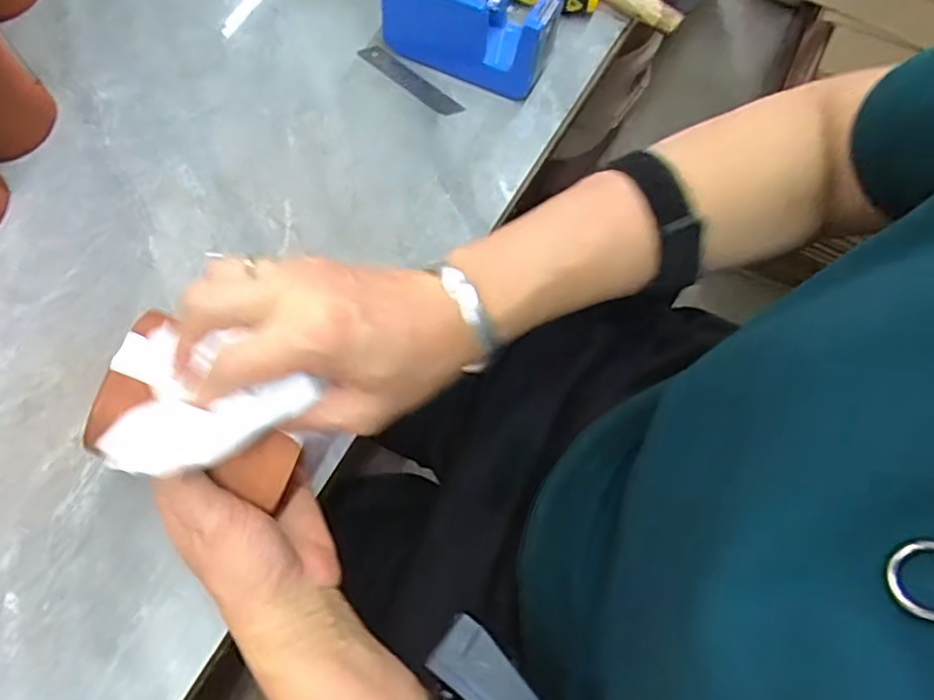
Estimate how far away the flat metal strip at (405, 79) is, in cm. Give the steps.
Endpoints: (364, 48), (456, 114)
Real size ~ 9.3 cm
Size in pixels = sqrt((456 - 364)**2 + (114 - 48)**2) = 113 px
Focal length ~ 650 px
Depth = focal length * real size / size in pixels = 650 * 9.3 / 113 = 53.5 cm
